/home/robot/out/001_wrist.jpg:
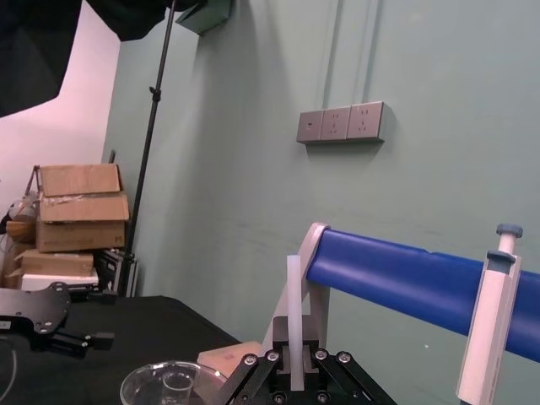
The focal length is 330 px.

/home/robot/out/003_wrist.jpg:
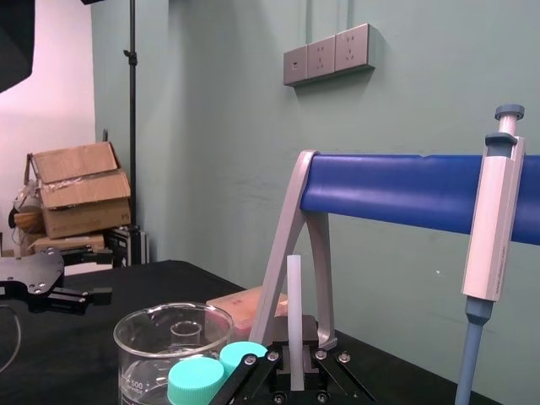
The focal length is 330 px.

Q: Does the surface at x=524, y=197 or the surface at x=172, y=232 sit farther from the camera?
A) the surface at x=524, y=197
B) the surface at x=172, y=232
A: B
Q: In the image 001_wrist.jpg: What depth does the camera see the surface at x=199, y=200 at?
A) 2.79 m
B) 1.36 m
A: B
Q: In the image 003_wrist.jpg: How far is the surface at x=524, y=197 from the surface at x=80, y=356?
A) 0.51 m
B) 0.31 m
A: A
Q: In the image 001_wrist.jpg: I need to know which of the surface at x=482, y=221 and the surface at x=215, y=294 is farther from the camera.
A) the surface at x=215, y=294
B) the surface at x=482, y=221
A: A
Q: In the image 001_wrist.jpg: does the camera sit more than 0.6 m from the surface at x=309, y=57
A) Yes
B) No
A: A
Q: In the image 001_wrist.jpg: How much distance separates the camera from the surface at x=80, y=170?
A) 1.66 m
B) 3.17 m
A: A
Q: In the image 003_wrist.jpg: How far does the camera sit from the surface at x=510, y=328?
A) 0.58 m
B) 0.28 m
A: A
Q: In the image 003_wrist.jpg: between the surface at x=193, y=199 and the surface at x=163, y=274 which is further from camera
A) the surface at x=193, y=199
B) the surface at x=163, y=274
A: A
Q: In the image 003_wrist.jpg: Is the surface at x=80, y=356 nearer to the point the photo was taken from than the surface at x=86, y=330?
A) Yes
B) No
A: A
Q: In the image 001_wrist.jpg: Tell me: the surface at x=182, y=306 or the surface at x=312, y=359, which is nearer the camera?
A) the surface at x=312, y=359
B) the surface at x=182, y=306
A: A
